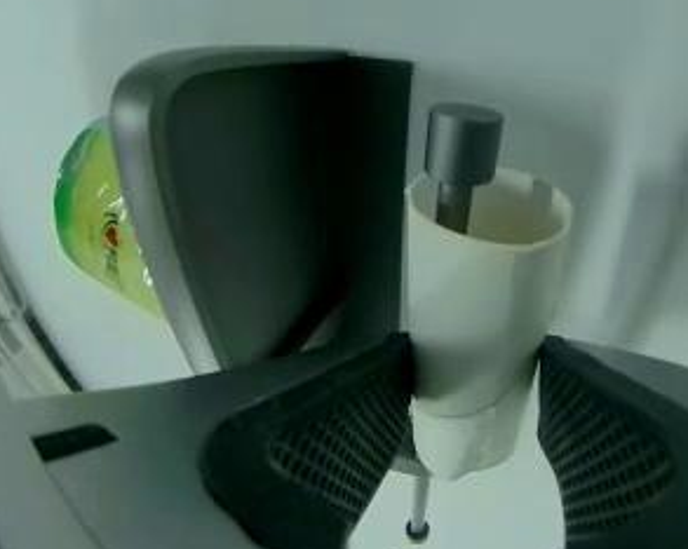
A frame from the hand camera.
Question: Depth to the old bare cardboard tube at 484,287, please. A rough figure will do.
Answer: About 7 centimetres.

Question: What's the camera's distance to point 473,308? A rough figure will do.
Answer: Maybe 8 centimetres.

Question: Range to point 527,146? A rough figure will do.
Answer: 11 centimetres or so.

